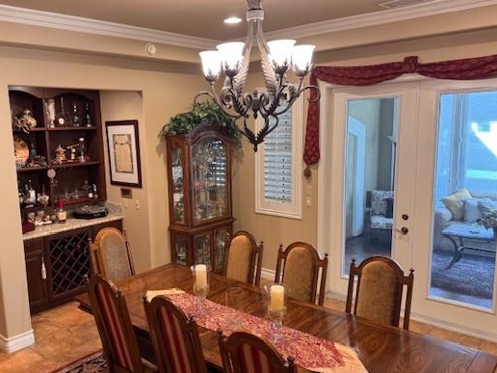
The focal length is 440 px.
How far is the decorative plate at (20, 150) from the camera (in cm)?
490.2
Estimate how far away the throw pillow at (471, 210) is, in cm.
385.7
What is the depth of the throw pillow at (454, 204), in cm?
393.4
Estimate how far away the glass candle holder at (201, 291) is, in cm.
272.3
